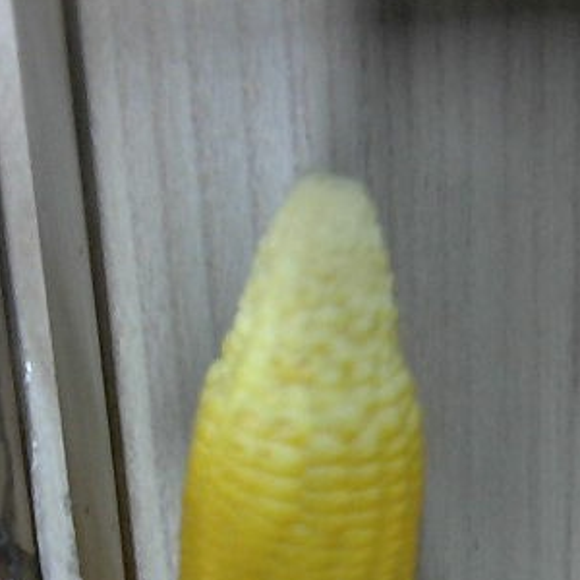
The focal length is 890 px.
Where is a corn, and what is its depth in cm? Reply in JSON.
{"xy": [302, 480], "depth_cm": 13.3}
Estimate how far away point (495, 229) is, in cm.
16.7
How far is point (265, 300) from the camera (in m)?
0.14
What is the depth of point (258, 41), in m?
0.16
